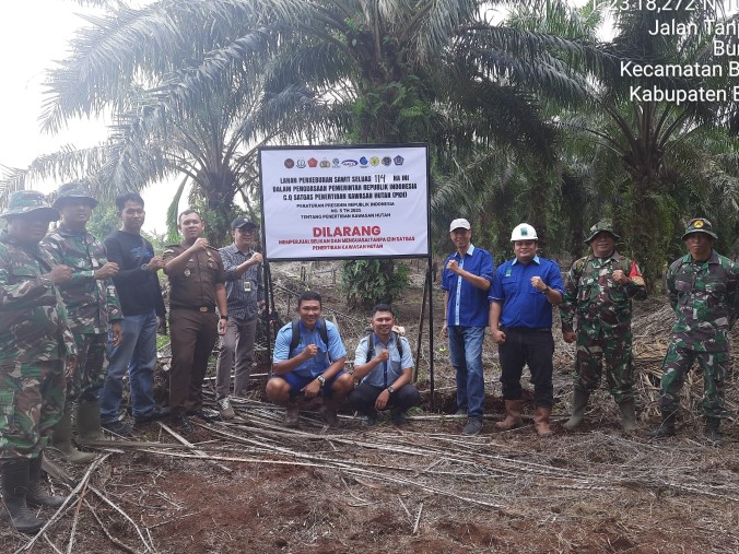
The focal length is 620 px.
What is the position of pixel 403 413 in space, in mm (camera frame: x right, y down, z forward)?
(312, 1234, 5548)

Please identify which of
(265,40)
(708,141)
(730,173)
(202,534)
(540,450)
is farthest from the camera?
(730,173)

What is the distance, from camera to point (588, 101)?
9.80 metres

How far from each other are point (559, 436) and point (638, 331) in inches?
116

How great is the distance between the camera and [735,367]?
5.96 meters

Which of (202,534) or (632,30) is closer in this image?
(202,534)

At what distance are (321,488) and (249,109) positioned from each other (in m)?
7.68

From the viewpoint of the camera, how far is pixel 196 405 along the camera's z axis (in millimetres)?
5369

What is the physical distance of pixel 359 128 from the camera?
938 centimetres

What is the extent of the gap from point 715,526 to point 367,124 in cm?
714

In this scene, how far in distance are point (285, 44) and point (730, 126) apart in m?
6.68

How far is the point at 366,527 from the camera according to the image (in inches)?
136

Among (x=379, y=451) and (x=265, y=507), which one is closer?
(x=265, y=507)

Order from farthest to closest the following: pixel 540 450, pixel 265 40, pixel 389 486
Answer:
pixel 265 40 > pixel 540 450 > pixel 389 486

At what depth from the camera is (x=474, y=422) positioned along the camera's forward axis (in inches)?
207

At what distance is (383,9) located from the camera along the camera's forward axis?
7.26m

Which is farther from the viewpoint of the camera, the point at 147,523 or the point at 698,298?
the point at 698,298

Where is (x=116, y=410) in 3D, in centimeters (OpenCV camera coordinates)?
(-208, 110, 511)

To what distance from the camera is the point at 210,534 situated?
3.36 metres

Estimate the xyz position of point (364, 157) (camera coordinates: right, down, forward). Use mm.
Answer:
(-44, -1108, 5802)

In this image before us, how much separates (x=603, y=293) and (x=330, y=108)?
6.63 meters

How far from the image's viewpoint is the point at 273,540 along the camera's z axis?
330cm

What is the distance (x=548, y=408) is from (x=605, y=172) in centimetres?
1362
